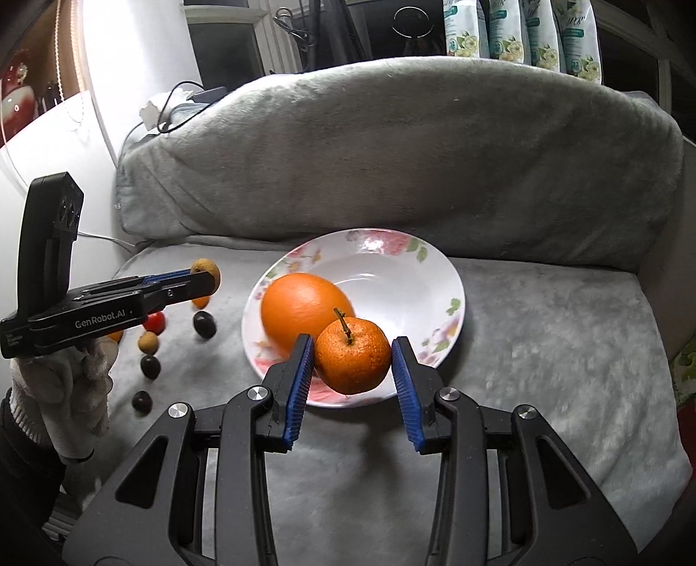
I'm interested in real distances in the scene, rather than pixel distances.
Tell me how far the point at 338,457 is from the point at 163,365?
8.14 inches

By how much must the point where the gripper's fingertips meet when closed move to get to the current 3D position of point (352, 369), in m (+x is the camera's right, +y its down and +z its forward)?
(0.000, 0.003, -0.021)

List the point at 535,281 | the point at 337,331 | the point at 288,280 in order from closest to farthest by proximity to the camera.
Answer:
the point at 337,331
the point at 288,280
the point at 535,281

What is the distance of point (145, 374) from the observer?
205 mm

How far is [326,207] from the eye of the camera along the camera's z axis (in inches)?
10.43

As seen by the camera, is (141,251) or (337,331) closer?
(337,331)

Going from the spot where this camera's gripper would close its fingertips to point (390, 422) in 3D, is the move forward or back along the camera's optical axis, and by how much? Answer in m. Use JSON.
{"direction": "forward", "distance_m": 0.029}

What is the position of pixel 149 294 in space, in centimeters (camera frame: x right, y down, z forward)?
(-12.0, 1.2, 12.7)

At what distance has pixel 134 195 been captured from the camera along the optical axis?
36.5cm

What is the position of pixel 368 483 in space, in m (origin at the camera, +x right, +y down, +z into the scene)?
(0.012, 0.128, 0.128)

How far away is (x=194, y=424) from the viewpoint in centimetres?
6.4

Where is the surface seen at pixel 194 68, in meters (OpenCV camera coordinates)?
(-0.405, -0.539, 0.453)

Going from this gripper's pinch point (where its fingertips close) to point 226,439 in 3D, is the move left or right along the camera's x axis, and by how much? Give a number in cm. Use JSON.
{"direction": "left", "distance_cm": 3.3}

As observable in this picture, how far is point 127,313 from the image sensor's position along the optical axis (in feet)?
0.353

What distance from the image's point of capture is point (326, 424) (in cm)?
16.4

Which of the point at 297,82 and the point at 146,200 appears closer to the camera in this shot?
the point at 297,82

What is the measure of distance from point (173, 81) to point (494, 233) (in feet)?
2.407

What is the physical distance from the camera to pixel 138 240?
43.0 cm

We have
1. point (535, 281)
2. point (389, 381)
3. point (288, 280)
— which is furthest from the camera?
point (535, 281)

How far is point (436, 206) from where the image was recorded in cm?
23.6

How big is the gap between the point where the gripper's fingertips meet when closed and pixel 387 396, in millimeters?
42

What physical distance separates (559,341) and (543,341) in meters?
0.016

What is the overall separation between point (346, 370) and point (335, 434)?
3.30 inches

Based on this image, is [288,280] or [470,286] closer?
[288,280]

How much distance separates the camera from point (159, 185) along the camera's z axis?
13.74 inches

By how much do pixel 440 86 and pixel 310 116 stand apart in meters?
0.113

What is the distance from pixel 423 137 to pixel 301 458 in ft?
0.845
